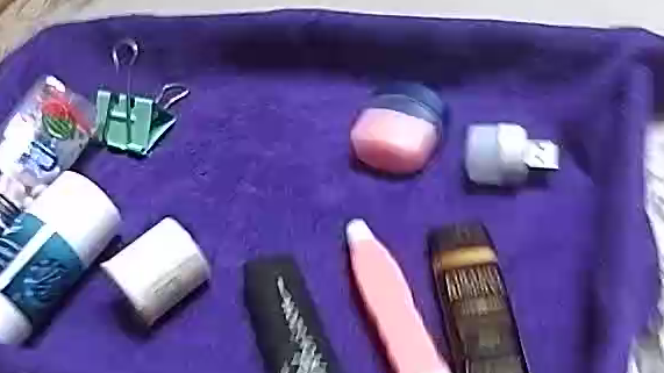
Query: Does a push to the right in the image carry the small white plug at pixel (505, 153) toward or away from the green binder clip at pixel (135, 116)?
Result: away from
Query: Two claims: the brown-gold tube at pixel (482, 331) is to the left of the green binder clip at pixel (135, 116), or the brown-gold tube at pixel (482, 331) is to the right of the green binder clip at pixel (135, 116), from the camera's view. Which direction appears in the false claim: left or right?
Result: left
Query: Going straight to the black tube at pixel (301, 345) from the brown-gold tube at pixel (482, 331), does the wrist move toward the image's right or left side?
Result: left
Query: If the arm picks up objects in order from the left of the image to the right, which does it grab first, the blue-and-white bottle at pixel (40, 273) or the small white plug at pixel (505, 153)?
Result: the blue-and-white bottle
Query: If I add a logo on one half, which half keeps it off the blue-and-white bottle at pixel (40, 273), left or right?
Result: right
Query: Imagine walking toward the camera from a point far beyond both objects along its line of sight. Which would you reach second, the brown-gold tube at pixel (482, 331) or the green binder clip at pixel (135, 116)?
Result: the brown-gold tube
